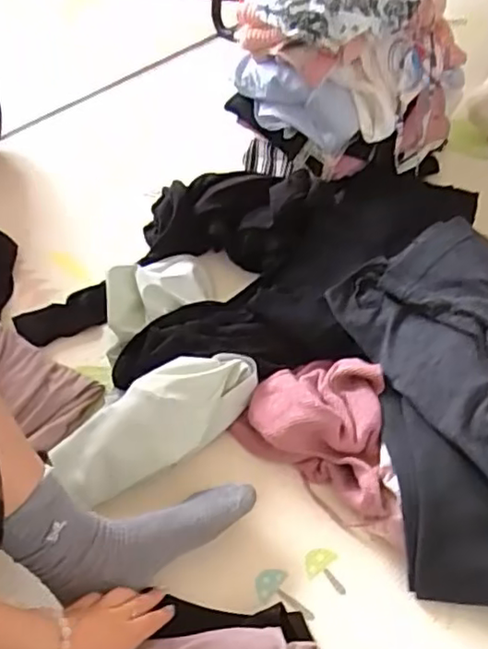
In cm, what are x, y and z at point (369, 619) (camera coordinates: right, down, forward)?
(12.6, 29.7, 57.6)

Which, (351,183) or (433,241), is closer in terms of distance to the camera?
(433,241)

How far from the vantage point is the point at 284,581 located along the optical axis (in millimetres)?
608

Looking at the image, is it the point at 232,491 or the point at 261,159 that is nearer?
the point at 232,491

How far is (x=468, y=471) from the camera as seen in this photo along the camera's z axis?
0.598 m

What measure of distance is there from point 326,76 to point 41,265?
484 millimetres

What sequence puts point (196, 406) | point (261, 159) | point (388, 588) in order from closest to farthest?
1. point (388, 588)
2. point (196, 406)
3. point (261, 159)

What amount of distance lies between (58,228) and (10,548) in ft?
2.409

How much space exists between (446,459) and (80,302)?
1.764ft

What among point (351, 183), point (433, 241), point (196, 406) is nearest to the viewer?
point (196, 406)

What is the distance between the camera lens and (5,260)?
0.961 m

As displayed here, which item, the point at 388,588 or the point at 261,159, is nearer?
the point at 388,588

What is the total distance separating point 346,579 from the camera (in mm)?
601

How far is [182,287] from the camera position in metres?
0.856

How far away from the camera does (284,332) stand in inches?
30.66

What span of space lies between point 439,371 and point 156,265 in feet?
1.374

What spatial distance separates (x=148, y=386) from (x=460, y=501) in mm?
350

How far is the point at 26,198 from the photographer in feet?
3.787

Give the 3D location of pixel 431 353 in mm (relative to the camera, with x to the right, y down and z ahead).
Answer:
(205, 38, 676)

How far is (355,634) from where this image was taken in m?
0.569

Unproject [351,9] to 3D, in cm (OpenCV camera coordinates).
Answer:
(12.3, -34.2, 76.3)

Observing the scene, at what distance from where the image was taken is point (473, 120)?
1.091 meters

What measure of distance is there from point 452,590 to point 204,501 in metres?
0.260
